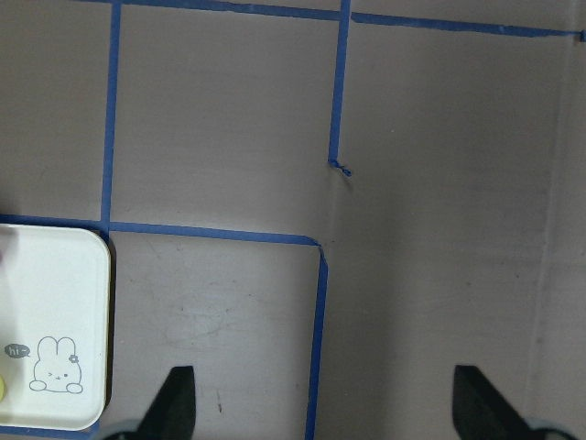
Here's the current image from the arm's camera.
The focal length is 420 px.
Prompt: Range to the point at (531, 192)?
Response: About 46.2 centimetres.

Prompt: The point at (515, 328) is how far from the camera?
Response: About 47.1 centimetres.

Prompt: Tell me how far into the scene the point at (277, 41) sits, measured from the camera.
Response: About 45.1 centimetres.

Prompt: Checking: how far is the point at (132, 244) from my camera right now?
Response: About 46.4 centimetres.

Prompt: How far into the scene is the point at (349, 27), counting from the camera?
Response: About 45.0 centimetres.

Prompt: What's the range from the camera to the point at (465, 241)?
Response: About 46.4 centimetres.

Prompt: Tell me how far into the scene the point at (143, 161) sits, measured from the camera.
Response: About 45.8 centimetres.

